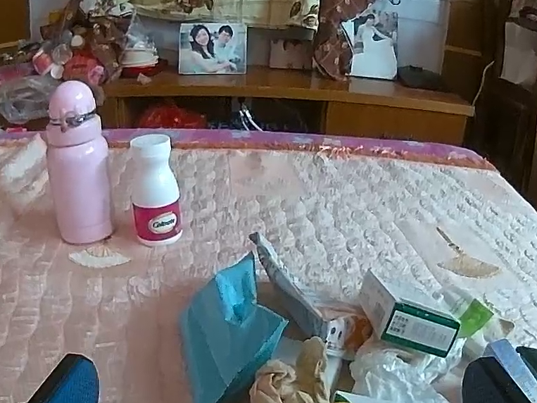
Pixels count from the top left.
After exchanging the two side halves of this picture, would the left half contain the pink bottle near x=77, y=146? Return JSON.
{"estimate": "no"}

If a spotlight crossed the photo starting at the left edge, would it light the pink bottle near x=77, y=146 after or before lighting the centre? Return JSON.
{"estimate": "before"}

